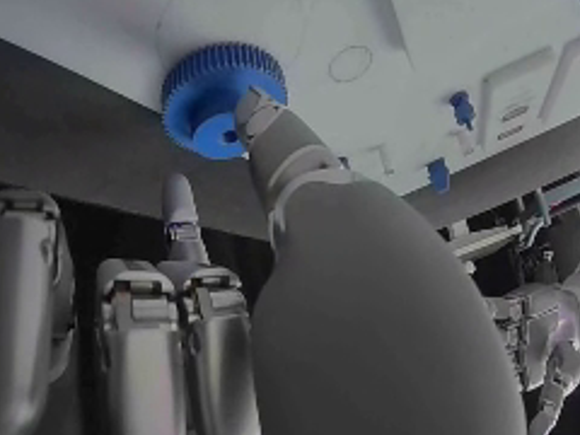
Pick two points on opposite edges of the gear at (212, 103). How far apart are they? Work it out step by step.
Actual size ≈ 5.1 cm
Endpoints: (178, 144), (260, 49)
Size in the image = √((260 − 178)² + (144 − 49)²) = 125 px
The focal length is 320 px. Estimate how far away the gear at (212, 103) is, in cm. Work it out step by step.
Depth = focal length × actual size ÷ size in the image = 320 × 5.1 ÷ 125 = 13.1 cm
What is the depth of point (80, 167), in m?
0.184
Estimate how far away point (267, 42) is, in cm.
12.9
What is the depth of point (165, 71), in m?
0.130
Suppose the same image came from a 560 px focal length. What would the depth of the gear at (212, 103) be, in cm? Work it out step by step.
Depth = focal length × actual size ÷ size in the image = 560 × 5.1 ÷ 125 = 22.8 cm
